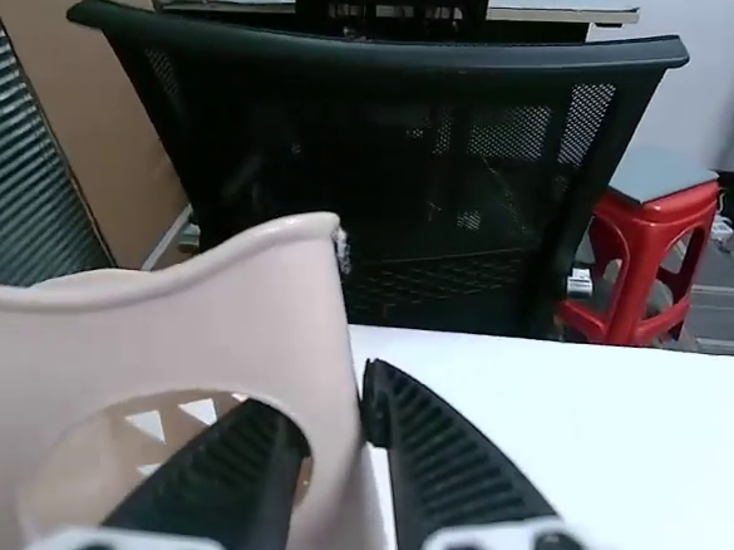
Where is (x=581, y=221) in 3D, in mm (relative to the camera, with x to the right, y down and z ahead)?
(209, -52, 551)

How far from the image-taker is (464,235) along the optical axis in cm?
58.7

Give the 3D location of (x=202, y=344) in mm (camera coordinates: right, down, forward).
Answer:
(-33, 14, 112)

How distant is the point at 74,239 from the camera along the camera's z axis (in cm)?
94.3

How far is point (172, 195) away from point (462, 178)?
0.936 metres

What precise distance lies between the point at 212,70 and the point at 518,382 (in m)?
0.359

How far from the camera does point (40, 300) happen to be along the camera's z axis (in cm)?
10.8

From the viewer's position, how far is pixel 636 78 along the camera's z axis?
42.1cm

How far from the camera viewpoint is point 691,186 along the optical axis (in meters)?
1.113

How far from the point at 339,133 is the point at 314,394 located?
0.431 meters

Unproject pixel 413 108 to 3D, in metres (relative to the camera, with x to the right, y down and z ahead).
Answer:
(0.040, -0.143, 0.488)

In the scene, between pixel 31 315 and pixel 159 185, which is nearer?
pixel 31 315

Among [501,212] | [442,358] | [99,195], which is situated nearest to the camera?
[442,358]

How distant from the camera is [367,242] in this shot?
0.605 m

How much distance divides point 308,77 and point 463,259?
0.834 feet

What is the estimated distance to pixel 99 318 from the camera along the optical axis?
10.9 cm

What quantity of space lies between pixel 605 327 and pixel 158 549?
1259 millimetres

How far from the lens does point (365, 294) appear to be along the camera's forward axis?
640 mm

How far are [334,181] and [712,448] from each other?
1.247ft

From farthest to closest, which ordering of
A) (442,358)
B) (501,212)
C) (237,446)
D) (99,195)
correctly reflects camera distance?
(99,195)
(501,212)
(442,358)
(237,446)

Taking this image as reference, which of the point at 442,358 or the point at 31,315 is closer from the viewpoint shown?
the point at 31,315

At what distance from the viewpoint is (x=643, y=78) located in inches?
16.60

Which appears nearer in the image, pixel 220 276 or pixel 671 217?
pixel 220 276
